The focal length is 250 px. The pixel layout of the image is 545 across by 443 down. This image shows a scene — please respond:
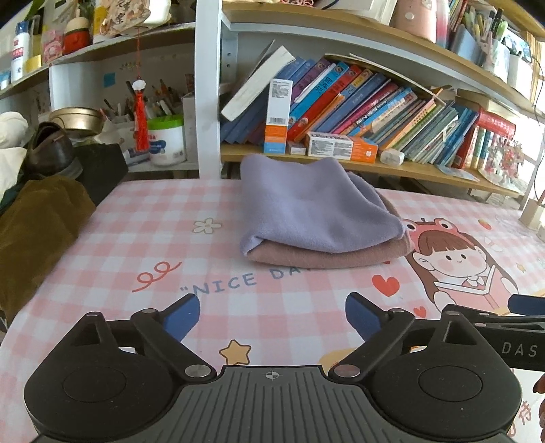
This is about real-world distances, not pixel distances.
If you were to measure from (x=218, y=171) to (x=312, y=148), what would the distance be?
18.2cm

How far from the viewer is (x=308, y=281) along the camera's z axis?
0.261m

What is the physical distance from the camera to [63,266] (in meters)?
0.238

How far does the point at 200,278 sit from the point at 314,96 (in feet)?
1.345

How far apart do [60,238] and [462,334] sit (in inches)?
15.25

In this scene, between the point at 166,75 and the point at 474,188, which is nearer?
the point at 474,188

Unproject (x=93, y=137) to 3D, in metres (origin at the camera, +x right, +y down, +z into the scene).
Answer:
(-0.400, -0.216, 0.431)

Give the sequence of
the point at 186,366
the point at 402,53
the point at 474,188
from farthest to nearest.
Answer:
1. the point at 474,188
2. the point at 402,53
3. the point at 186,366

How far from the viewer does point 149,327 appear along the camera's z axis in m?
0.079

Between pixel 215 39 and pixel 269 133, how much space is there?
202mm

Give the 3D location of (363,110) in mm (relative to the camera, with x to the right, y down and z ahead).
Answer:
(187, -260, 464)

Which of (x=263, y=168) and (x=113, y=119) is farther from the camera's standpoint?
(x=113, y=119)

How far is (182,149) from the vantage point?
489 millimetres

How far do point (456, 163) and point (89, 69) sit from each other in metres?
1.063

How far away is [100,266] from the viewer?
0.250 m

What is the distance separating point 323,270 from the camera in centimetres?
27.6

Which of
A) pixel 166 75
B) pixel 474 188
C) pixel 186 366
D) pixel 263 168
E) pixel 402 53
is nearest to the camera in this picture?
pixel 186 366

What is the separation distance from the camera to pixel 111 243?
0.286m

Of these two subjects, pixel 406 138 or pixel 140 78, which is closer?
pixel 406 138

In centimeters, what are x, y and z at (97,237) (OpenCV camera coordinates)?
(-24.6, 0.3, 29.4)

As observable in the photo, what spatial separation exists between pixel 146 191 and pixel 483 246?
1.988 ft

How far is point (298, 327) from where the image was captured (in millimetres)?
213

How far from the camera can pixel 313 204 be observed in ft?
0.970
